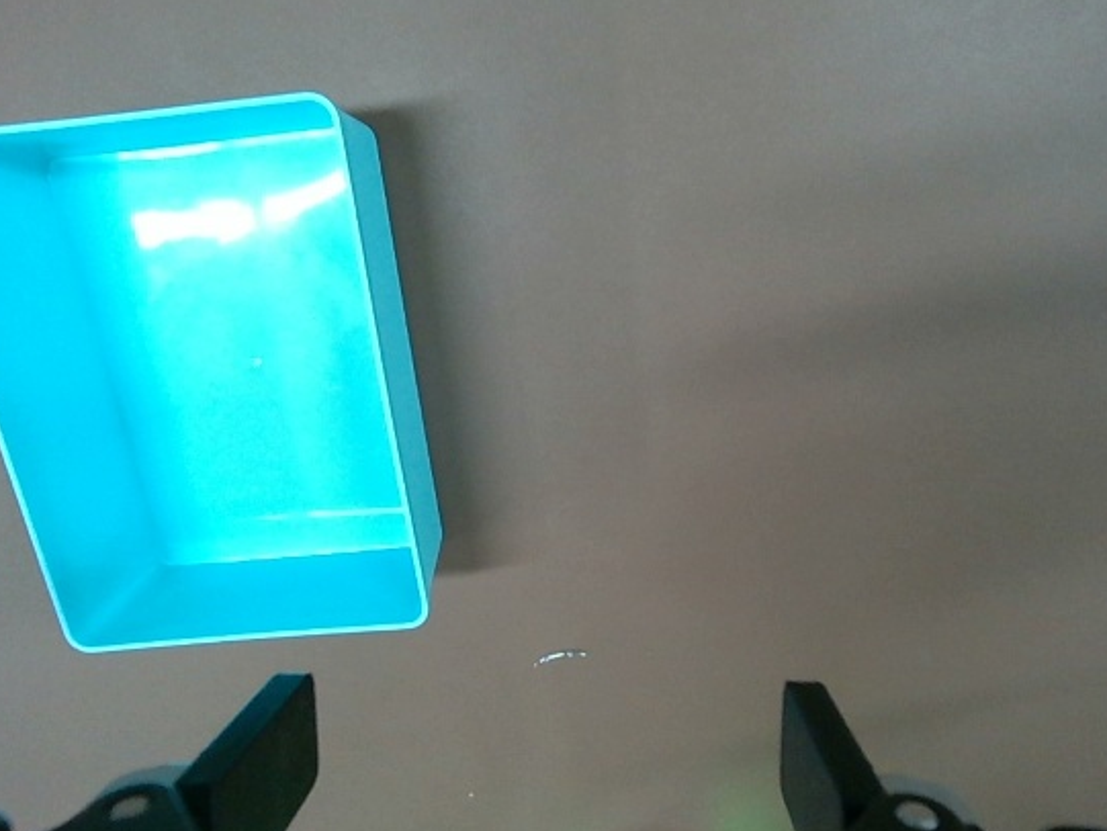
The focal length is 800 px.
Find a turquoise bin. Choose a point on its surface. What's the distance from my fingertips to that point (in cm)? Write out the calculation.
Where the fingertips would meet: pixel (550, 726), depth ≈ 16.4 cm
Turquoise bin: pixel (404, 357), depth ≈ 52.7 cm
Forward = object depth − fingertip depth = 52.7 − 16.4 = 36.3 cm
Right of the fingertips ≈ -12.0 cm
Down from the fingertips ≈ -10.8 cm
Straight-line distance = √(forward² + right² + down²) = √(36.3² + (-12.0)² + (-10.8)²) = 39.7 cm
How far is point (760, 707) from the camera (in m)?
0.65
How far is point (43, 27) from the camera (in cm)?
49.4
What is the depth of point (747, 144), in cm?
51.3
